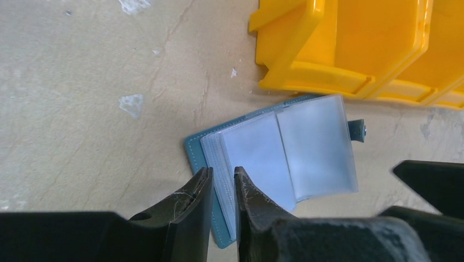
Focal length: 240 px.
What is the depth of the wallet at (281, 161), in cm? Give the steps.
True span ≈ 10.0 cm
Opposite edges: (262, 109), (297, 202)
Apparent span = √((297 - 262)² + (202 - 109)²) = 99 px
Distance from the camera = focal length · true span / apparent span = 240 · 10.0 / 99 = 24.2 cm
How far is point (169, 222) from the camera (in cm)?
6.3
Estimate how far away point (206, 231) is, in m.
0.108
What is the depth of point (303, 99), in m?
0.229
